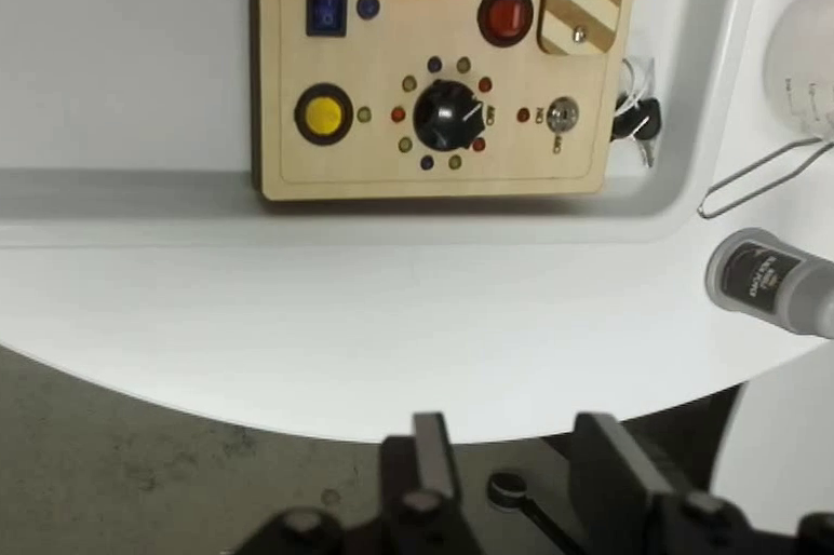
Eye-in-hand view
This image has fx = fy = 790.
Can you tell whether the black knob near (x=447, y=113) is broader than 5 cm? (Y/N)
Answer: N
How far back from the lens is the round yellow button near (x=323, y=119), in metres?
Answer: It's about 0.306 m away.
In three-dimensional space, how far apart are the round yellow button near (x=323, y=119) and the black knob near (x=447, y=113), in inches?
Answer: I get 1.9 in.
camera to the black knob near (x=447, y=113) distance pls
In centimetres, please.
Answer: Depth: 31.0 cm.
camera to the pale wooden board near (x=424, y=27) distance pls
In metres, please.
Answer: Looks like 0.300 m.
